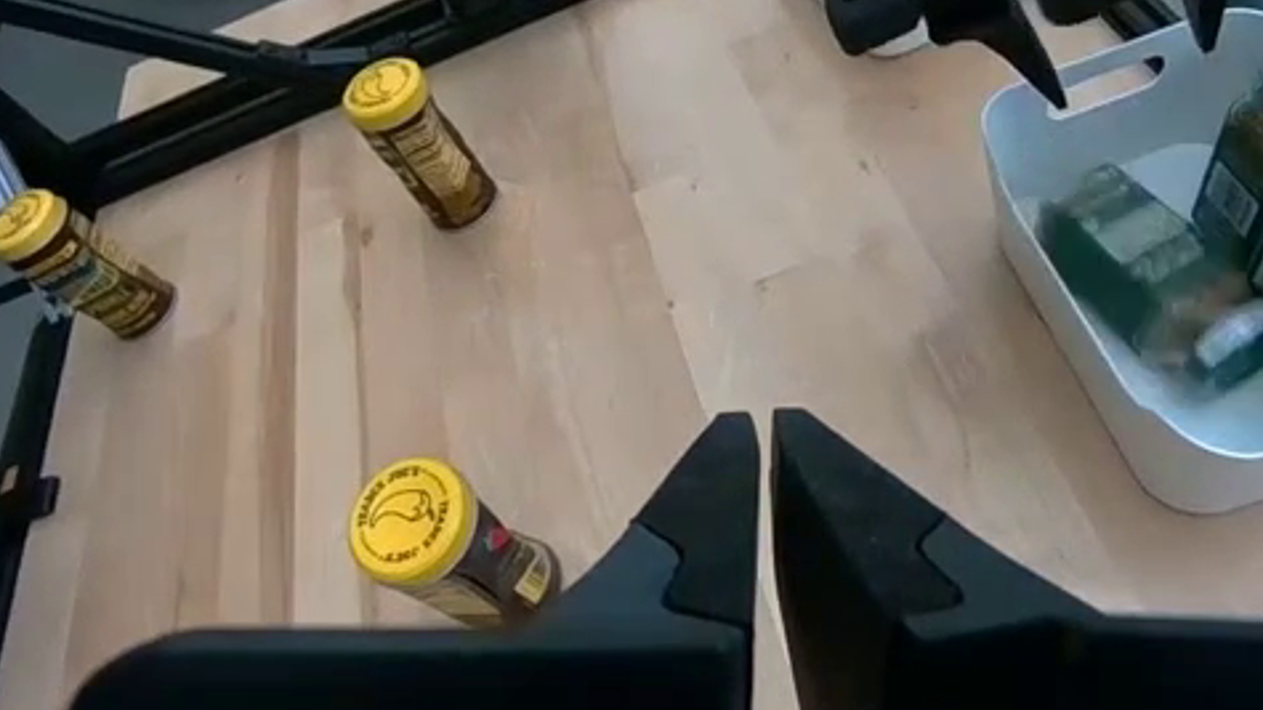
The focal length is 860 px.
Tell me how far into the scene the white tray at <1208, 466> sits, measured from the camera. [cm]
30.6
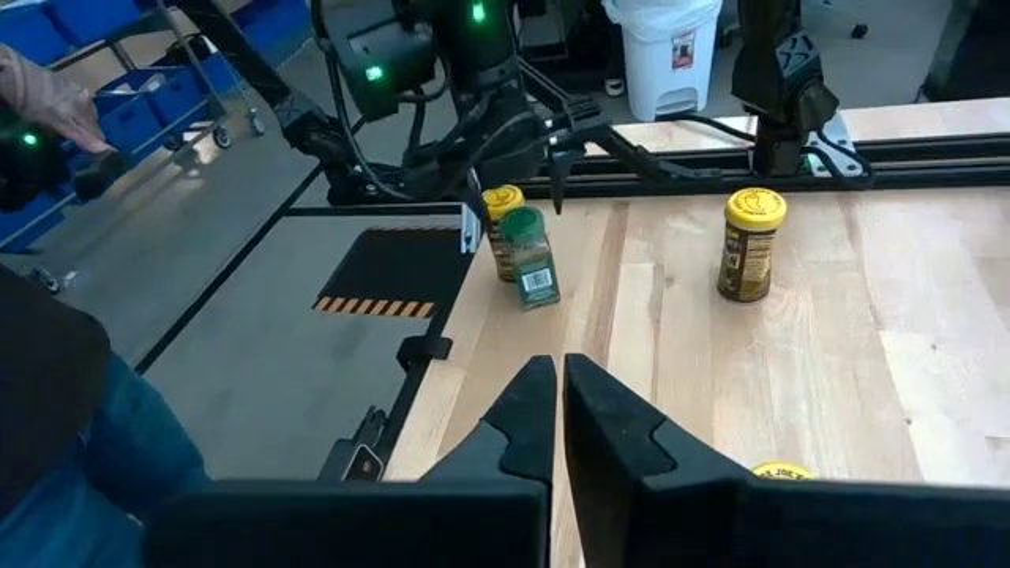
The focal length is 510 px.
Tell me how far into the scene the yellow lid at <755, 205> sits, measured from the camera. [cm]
44.3
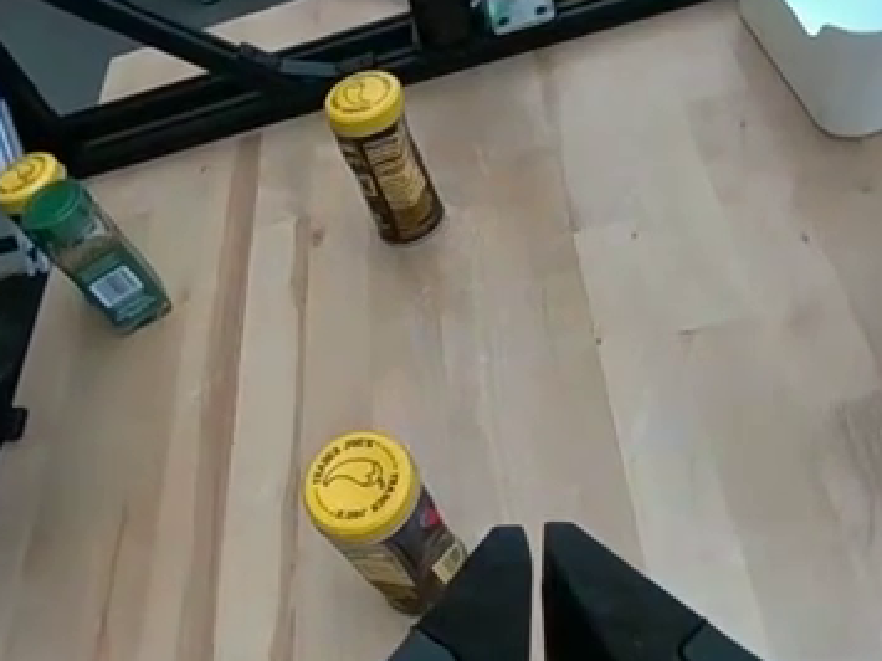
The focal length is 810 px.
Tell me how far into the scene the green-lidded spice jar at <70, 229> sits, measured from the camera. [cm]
51.5
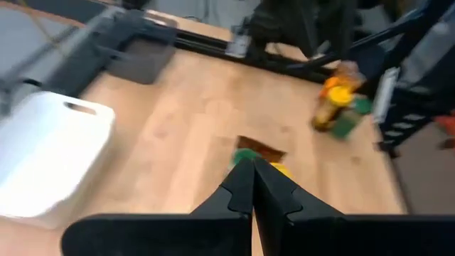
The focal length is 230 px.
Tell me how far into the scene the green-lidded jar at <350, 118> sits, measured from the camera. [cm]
50.9
